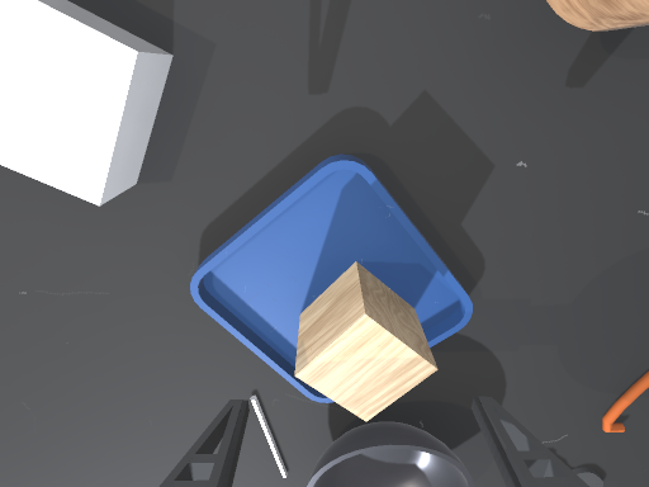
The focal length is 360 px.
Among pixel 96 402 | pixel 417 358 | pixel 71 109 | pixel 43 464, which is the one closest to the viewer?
pixel 71 109

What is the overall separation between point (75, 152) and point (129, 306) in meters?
0.082

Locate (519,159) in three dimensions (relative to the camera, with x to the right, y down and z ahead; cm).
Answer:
(7.6, -3.3, 14.0)

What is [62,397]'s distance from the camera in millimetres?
195

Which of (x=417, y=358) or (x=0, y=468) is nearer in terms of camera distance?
(x=417, y=358)

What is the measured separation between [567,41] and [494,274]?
3.62 inches

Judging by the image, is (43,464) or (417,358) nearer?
(417,358)

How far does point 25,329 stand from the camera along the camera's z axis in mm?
175

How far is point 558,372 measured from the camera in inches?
7.40

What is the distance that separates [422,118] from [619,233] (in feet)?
0.331

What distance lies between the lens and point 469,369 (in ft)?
0.613

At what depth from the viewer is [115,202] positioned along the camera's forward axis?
0.147 m

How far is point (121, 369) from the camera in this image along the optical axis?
18.6 cm

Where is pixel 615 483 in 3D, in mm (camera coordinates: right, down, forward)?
(185, 153, 229)

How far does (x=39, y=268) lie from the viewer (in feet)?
0.525

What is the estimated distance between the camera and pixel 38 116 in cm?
10.8

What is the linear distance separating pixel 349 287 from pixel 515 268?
0.077 metres
